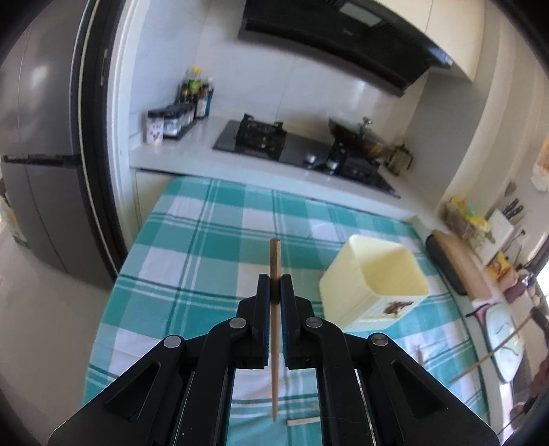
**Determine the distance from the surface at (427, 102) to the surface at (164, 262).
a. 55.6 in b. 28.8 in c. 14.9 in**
a.

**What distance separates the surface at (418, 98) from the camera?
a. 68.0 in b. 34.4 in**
b.

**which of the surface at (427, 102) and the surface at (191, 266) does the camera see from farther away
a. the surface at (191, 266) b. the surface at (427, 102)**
b.

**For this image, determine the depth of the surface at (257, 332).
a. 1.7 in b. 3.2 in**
b.

